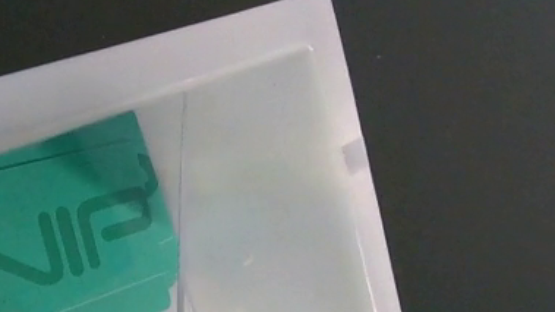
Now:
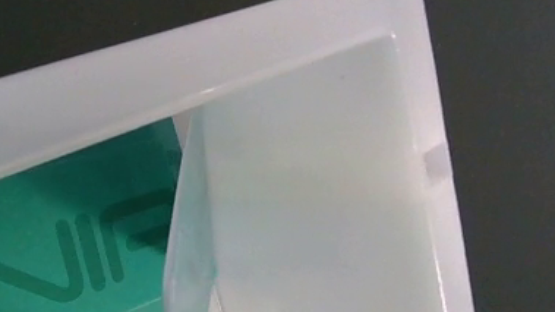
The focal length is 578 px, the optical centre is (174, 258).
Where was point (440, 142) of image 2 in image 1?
[356, 137]
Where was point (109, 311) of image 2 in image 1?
[86, 295]
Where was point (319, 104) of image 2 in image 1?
[262, 108]
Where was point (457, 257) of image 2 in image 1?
[379, 236]
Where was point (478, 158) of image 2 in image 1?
[431, 166]
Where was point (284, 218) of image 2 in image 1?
[239, 210]
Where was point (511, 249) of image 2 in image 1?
[466, 251]
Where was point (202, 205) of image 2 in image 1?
[171, 202]
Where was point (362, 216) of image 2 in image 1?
[301, 203]
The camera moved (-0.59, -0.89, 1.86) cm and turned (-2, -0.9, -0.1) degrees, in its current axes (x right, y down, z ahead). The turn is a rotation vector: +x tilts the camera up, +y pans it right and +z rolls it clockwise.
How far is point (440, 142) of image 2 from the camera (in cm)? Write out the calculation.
In image 1: (356, 137)
Lens distortion: small
Without the rotation = (356, 137) rotated by (2, 0.9, 0.1) degrees = (368, 115)
Shift in x = 368 − 440 = -72 px
Pixels from centre = 368 − 174 = 194 px
Depth = (focal length × move right − pixels from centre × move ahead) / shift = (578 × (-0.59) − 194 × 1.86) / (-72) = (-341.02 − 360.84) / (-72) = -701.86 / (-72) = 9.7 cm
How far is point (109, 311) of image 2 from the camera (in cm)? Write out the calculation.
In image 1: (86, 295)
Lens distortion: small
Without the rotation = (86, 295) rotated by (2, 0.9, 0.1) degrees = (95, 275)
Shift in y = 275 − 311 = -36 px
Pixels from centre = 275 − 258 = 17 px
Depth = (focal length × move down − pixels from centre × move ahead) / shift = (578 × (-0.89) − 17 × 1.86) / (-36) = (-514.42 − 31.62) / (-36) = -546.04 / (-36) = 15.2 cm
